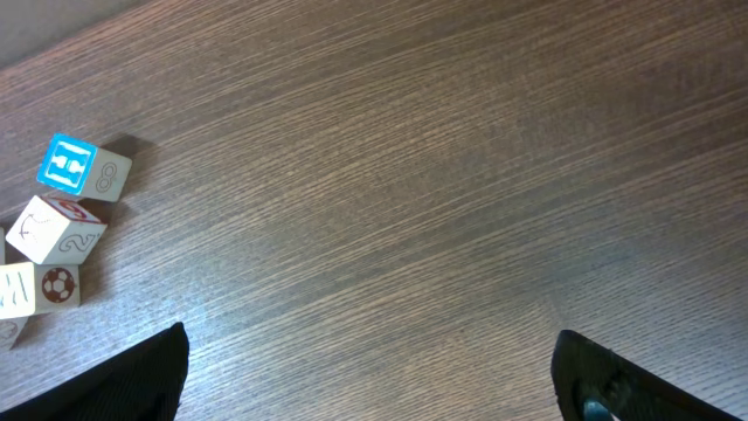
* **lateral and vertical end effector move to the cube at (82, 170):** 16.6 centimetres left, 0.2 centimetres up
* **Euclidean distance to the baseball block at (40, 287) from fingertips:** 22.1 centimetres
* **remaining stroke from the gripper tips to the cube at (82, 170):** 13.3 centimetres
